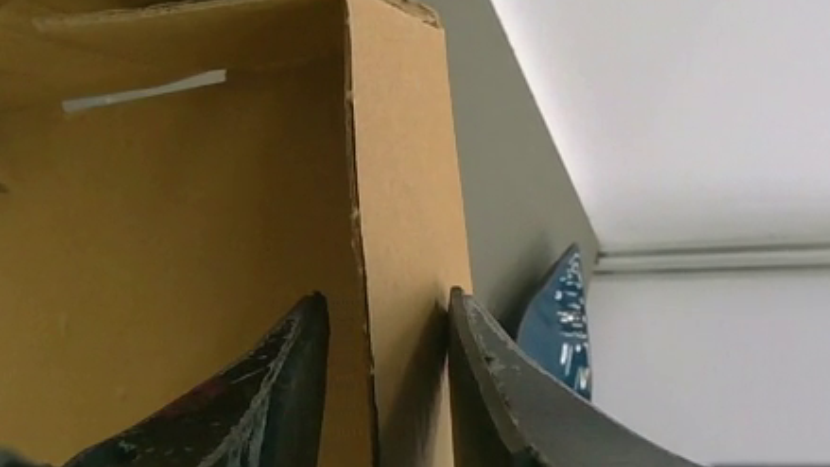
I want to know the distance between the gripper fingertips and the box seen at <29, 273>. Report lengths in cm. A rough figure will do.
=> 12
